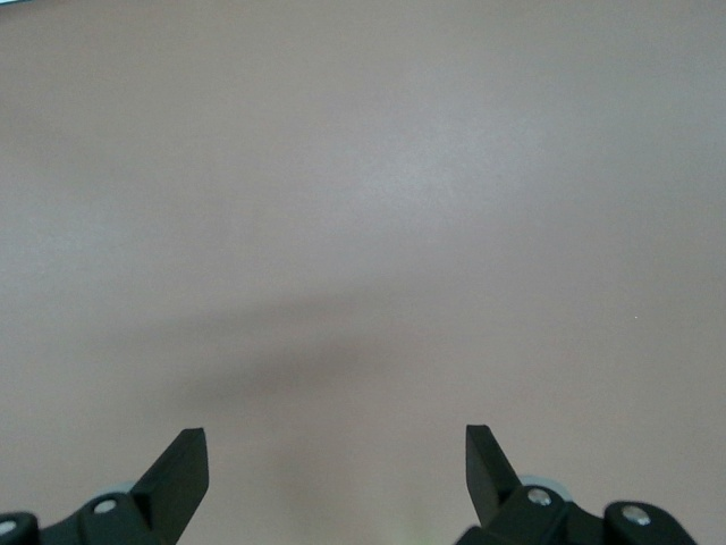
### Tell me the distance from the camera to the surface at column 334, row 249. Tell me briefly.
Around 64.4cm.

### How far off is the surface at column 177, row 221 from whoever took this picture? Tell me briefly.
About 64.4cm.

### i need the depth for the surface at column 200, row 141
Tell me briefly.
That's 63.0cm.

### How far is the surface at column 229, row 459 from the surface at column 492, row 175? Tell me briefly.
Somewhere around 58.6cm.

